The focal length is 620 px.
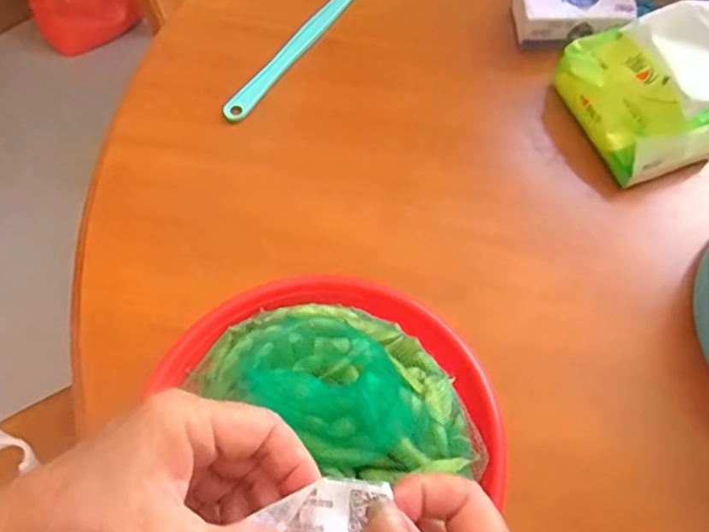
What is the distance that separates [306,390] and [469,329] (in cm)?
18.0

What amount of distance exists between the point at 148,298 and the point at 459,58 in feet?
1.249

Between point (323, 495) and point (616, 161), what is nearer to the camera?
point (323, 495)

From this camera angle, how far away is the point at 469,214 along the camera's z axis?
0.550m

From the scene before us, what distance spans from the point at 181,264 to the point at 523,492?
32.9 centimetres

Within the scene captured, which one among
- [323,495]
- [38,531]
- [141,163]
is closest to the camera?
[38,531]

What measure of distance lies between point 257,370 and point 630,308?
0.317 m

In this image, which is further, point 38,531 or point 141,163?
point 141,163

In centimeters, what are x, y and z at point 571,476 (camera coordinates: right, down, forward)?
(16.2, 15.7, 45.7)

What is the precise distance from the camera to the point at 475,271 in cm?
52.8

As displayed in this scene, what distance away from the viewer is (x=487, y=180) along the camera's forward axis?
0.562m

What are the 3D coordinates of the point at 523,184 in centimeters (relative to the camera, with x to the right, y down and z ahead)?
(15.2, -7.3, 55.8)

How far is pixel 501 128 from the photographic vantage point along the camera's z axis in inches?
23.20

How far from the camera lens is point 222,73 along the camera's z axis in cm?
61.1

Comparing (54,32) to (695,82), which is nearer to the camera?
(695,82)

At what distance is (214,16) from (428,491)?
54.7 cm

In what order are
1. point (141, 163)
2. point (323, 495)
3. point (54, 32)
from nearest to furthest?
1. point (323, 495)
2. point (141, 163)
3. point (54, 32)

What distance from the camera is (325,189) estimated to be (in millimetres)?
569

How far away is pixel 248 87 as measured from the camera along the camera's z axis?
1.987 ft

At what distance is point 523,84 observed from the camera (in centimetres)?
61.3

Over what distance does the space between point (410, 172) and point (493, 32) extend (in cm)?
19.8

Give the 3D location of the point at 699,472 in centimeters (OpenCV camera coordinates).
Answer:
(26.2, 15.7, 46.3)

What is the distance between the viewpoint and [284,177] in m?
0.574
